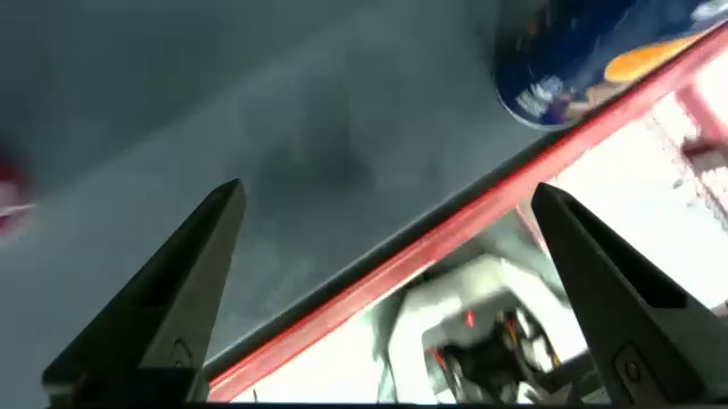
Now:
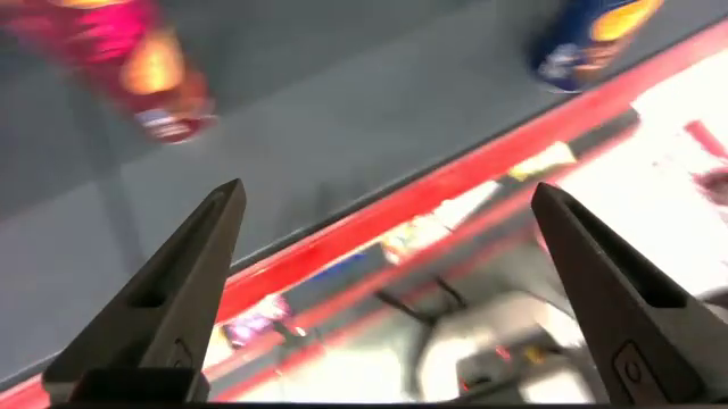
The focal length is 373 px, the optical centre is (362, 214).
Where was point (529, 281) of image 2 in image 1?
[501, 242]
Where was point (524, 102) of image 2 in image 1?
[494, 150]
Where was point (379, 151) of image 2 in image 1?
[288, 247]
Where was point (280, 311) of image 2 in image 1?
hidden
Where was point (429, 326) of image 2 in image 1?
[400, 299]
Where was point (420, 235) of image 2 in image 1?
hidden
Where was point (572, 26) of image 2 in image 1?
[570, 58]
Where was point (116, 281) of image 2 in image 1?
out of view
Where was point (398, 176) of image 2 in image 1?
[318, 286]
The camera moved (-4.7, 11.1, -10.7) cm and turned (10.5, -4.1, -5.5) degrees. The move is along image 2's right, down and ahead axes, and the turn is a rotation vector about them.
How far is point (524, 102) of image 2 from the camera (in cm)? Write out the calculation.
Match in image 1: (494, 150)
Lens distortion: small
Without the rotation = (494, 150) rotated by (-10.5, 4.1, 5.5) degrees = (526, 232)
Disparity in y = 232 - 102 = 130 px
Pixels from centre = 232 - 214 = 18 px
Depth = (focal length × move down - pixels from centre × move ahead) / disparity = (373 × 11.1 - 18 × (-10.7)) / 130 = (4140.3 - (-192.6)) / 130 = 4332.9 / 130 = 33.3 cm
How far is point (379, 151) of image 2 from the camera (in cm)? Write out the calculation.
Match in image 1: (288, 247)
Lens distortion: small
Without the rotation = (288, 247) rotated by (-10.5, 4.1, 5.5) degrees = (307, 311)
Disparity in y = 311 - 151 = 160 px
Pixels from centre = 311 - 214 = 97 px
Depth = (focal length × move down - pixels from centre × move ahead) / disparity = (373 × 11.1 - 97 × (-10.7)) / 160 = (4140.3 - (-1037.9)) / 160 = 5178.2 / 160 = 32.4 cm
